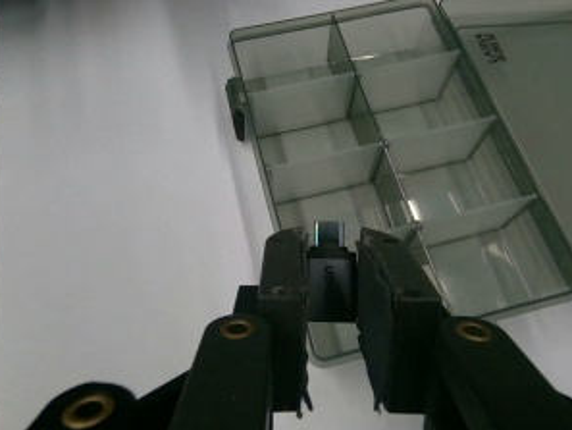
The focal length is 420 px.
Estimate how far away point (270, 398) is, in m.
0.06
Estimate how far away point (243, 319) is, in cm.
7.4
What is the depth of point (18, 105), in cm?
28.2
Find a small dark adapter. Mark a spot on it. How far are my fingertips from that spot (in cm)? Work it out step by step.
Where the fingertips would meet: pixel (321, 255), depth ≈ 11.2 cm
Small dark adapter: pixel (330, 259), depth ≈ 10.2 cm
Forward = object depth − fingertip depth = 10.2 − 11.2 = -1.0 cm
Right of the fingertips ≈ 0.1 cm
Down from the fingertips ≈ 0.0 cm
Distance = √(forward² + right² + down²) = √((-1.0)² + 0.1² + 0.0²) = 1.0 cm
